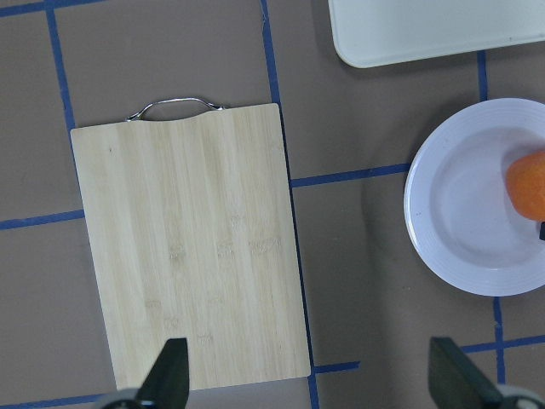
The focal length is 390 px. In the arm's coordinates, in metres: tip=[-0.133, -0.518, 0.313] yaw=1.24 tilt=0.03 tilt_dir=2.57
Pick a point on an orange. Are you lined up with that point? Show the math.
Orange: pixel (524, 178)
Going straight down, the gripper lands at: (285, 233)
Offset right in the picture ~ 0.265 m
Offset up in the picture ~ 0.058 m
Picture right, in the arm's axes = (cos(yaw), sin(yaw)) = (cos(1.24), sin(1.24)) = (0.325, 0.946)
Picture up, in the arm's axes = (-sin(yaw), cos(yaw)) = (-0.946, 0.325)
Move = offset right * picture right + offset up * picture up = 0.265 * (0.325, 0.946) + 0.058 * (-0.946, 0.325) = (0.031, 0.270) m
New position = tip + move = (-0.133, -0.518) + (0.031, 0.270) = (-0.102, -0.248) m
Length of the move = sqrt(0.031**2 + 0.270**2) = 0.272 m
Lined up (within 0.02 m)? 0.272 >= 0.02, so no
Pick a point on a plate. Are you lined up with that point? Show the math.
Plate: pixel (468, 233)
Going straight down, the gripper lands at: (285, 233)
Offset right in the picture ~ 0.217 m
Offset up in the picture ~ -0.006 m
Picture right, in the arm's axes = (cos(yaw), sin(yaw)) = (cos(1.24), sin(1.24)) = (0.325, 0.946)
Picture up, in the arm's axes = (-sin(yaw), cos(yaw)) = (-0.946, 0.325)
Move = offset right * picture right + offset up * picture up = 0.217 * (0.325, 0.946) + (-0.006) * (-0.946, 0.325) = (0.076, 0.203) m
New position = tip + move = (-0.133, -0.518) + (0.076, 0.203) = (-0.057, -0.315) m
Length of the move = sqrt(0.076**2 + 0.203**2) = 0.217 m
Lined up (within 0.02 m)? 0.217 >= 0.02, so no
